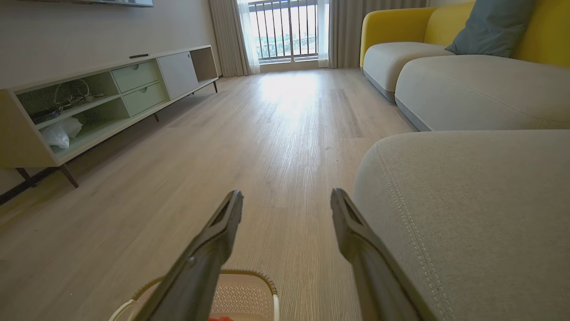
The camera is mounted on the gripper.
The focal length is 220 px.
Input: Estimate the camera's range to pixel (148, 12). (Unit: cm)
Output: 191.6 centimetres, roughly.
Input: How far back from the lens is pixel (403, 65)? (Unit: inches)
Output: Roughly 57.7 inches from the viewpoint.
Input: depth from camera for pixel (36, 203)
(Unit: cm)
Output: Depth: 100.2 centimetres.
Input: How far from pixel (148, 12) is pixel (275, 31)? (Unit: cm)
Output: It comes to 178.0 centimetres.
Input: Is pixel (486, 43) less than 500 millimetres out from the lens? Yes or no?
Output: No
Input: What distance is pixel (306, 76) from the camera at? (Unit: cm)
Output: I'd say 276.9 centimetres.
